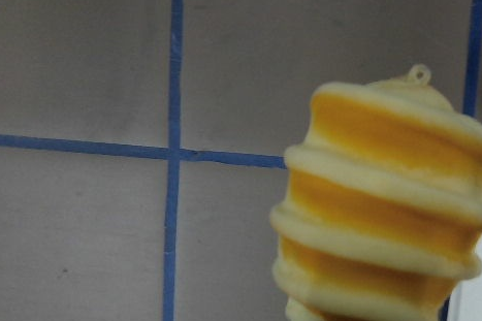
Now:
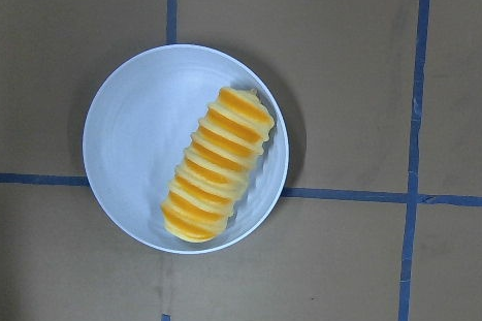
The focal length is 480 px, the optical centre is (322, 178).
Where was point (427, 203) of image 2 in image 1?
[192, 161]
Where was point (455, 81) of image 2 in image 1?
[220, 13]
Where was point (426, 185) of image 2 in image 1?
[190, 138]
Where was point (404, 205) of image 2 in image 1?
[164, 162]
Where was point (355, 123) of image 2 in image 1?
[106, 62]
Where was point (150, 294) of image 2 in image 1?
out of view
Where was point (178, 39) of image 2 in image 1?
out of view
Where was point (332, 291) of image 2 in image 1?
[87, 263]
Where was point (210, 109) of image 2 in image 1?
out of view
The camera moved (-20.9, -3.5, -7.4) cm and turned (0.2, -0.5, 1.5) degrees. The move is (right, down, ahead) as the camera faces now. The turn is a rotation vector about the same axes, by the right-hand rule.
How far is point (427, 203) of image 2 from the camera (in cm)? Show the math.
Match in image 1: (192, 161)
Lens distortion: small
Corrected for the turn = (192, 161) rotated by (-0.2, 0.5, -1.5) degrees = (196, 166)
Shift in x = 196 - 427 = -231 px
Pixels from centre = 196 - 322 = -126 px
Depth = (focal length × move right - pixels from centre × move ahead) / shift = (480 × (-20.9) - (-126) × (-7.4)) / (-231) = (-10032 - 932.4) / (-231) = -10964.4 / (-231) = 47.5 cm
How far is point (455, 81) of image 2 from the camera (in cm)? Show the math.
Match in image 1: (220, 13)
Lens distortion: small
Corrected for the turn = (220, 13) rotated by (-0.2, 0.5, -1.5) degrees = (220, 18)
Shift in x = 220 - 455 = -235 px
Pixels from centre = 220 - 322 = -102 px
Depth = (focal length × move right - pixels from centre × move ahead) / shift = (480 × (-20.9) - (-102) × (-7.4)) / (-235) = (-10032 - 754.8) / (-235) = -10786.8 / (-235) = 45.9 cm
